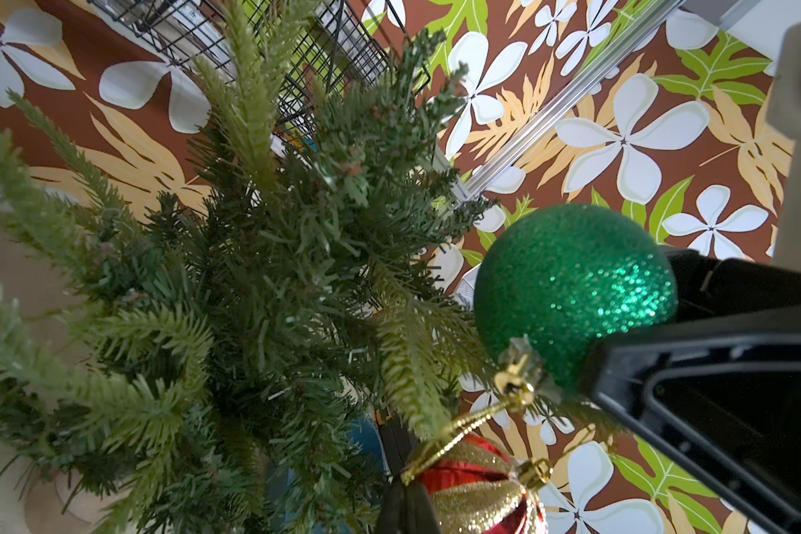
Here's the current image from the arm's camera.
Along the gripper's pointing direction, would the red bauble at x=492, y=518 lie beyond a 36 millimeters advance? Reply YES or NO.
NO
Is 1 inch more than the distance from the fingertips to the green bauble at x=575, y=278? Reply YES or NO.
NO
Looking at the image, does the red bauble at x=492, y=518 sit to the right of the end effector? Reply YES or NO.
YES
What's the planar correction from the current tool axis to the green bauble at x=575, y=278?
right by 44 millimeters, up by 53 millimeters
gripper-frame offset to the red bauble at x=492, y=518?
right by 34 millimeters, down by 42 millimeters, forward by 24 millimeters
